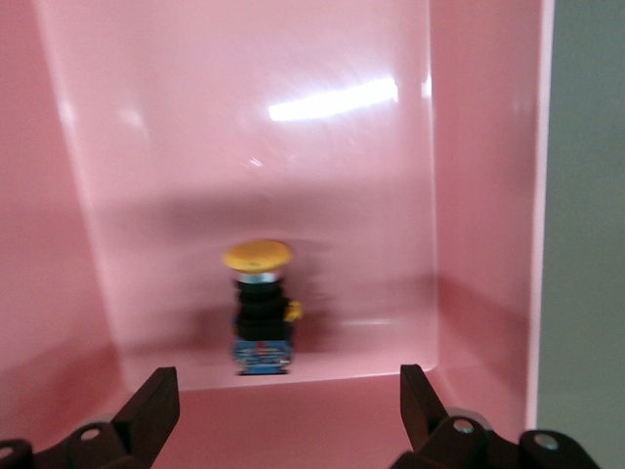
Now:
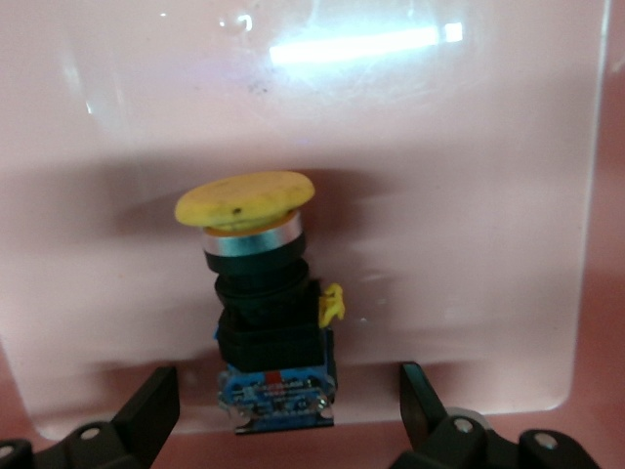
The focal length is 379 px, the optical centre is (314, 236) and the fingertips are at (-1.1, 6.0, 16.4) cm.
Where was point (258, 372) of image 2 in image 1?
[253, 341]
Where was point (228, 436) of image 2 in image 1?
[232, 375]
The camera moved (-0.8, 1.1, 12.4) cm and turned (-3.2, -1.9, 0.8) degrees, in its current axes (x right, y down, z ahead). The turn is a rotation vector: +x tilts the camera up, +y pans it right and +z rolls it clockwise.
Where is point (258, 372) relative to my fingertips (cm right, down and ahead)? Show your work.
Match in image 1: (253, 341)
Lens distortion: small
With the camera's turn undone = (253, 341) rotated by (3.2, 1.9, -0.8) degrees = (268, 319)
Parallax in y = 319 - 372 = -53 px
Pixels from centre = 319 - 236 = 83 px
Depth = (focal length · move down - pixels from centre · move ahead) / parallax = (379 · 1.1 - 83 · 12.4) / (-53) = (416.9 - 1029.2) / (-53) = -612.3 / (-53) = 11.6 cm
Right of the camera = (x - centre x) · depth / focal length = (258 - 314) · 11.6 / 379 = -1.7 cm
Down from the camera = (y - centre y) · depth / focal length = (372 - 236) · 11.6 / 379 = 4.2 cm
From the fingertips = (right, down, depth) - fingertips = (-1.7, 4.2, 11.6) - (-1.1, 6.0, 16.4) = (-0.6, -1.8, -4.8) cm
Between the fingers? no
